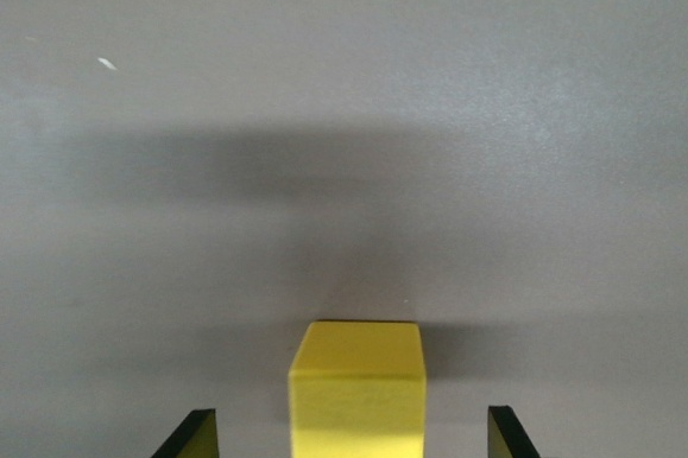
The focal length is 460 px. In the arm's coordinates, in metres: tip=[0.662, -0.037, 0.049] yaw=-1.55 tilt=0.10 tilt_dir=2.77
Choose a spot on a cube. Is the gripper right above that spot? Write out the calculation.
Cube: at (357, 404)
Where the gripper would land: (354, 408)
Gap right in the picture: about 0.001 m
Gap up in the picture: about 0.002 m
Picture right, in the arm's axes = (cos(yaw), sin(yaw)) = (cos(-1.55), sin(-1.55)) = (0.021, -1.000)
Picture up, in the arm's axes = (-sin(yaw), cos(yaw)) = (1.000, 0.021)
Move = gap right * picture right + gap up * picture up = 0.001 * (0.021, -1.000) + 0.002 * (1.000, 0.021) = (0.002, -0.001) m
New position = tip + move = (0.662, -0.037) + (0.002, -0.001) = (0.664, -0.038) m
Distance to move = sqrt(0.002^2 + (-0.001)^2) = 0.002 m
Lined up (within 0.02 m)? 0.002 < 0.02, so yes
